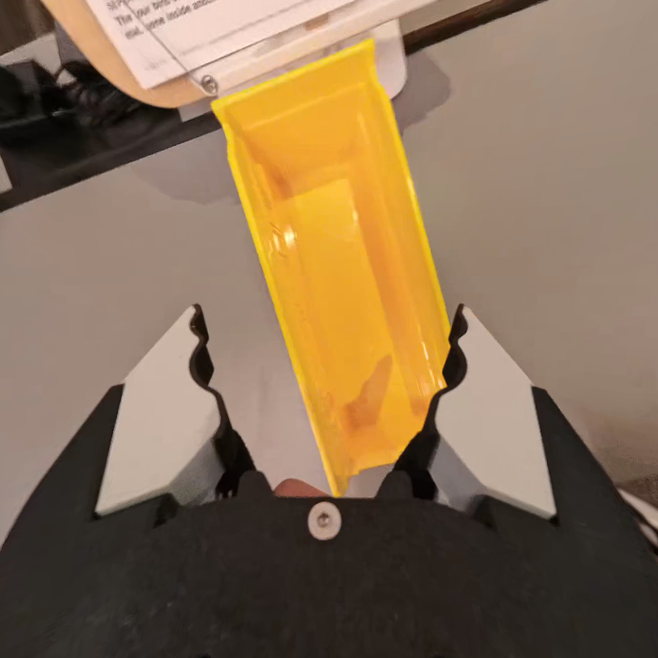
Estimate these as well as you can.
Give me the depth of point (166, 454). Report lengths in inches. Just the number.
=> 2.5
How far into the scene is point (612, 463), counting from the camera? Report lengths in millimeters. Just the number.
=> 352
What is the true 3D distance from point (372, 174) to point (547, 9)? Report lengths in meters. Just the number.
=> 0.310
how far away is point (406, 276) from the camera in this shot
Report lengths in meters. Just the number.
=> 0.226
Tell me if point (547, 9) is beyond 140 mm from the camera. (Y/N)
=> Y
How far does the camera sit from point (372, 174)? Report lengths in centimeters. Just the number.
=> 24.2
